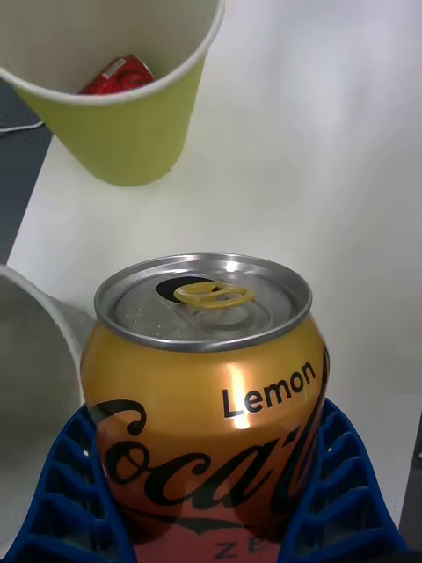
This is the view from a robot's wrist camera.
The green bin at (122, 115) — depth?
26.4 centimeters

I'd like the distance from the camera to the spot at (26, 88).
23.9 centimeters

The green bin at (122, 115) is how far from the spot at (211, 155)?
25.4 centimeters

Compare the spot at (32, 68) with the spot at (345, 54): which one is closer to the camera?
the spot at (32, 68)

